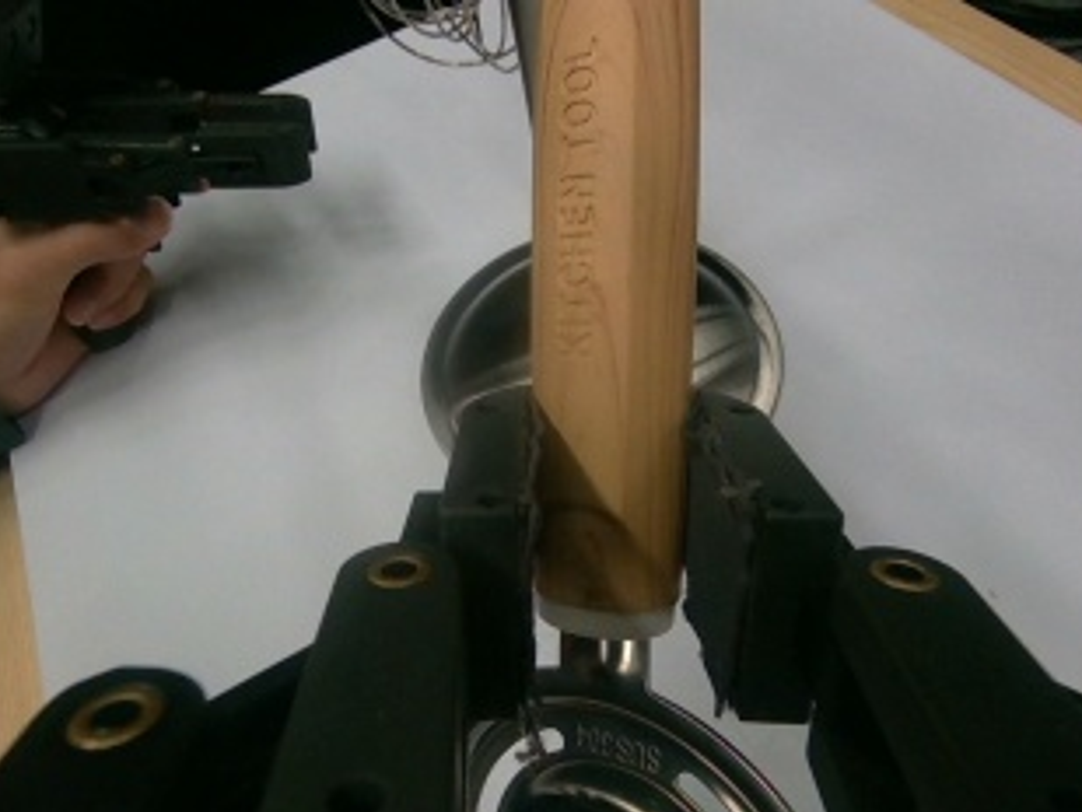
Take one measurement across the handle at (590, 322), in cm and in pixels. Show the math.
Physical size ≈ 2.2 cm
Endpoints: (530, 322), (695, 322)
Apparent size = 695 − 530 = 165 px
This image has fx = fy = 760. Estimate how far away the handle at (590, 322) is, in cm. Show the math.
Distance from the camera = focal length × physical size ÷ apparent size = 760 × 2.2 ÷ 165 = 10.1 cm
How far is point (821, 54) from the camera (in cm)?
40.4
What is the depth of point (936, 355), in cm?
29.6
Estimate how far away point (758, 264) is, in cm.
33.5
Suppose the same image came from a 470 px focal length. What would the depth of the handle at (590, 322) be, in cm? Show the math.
Distance from the camera = focal length × physical size ÷ apparent size = 470 × 2.2 ÷ 165 = 6.3 cm
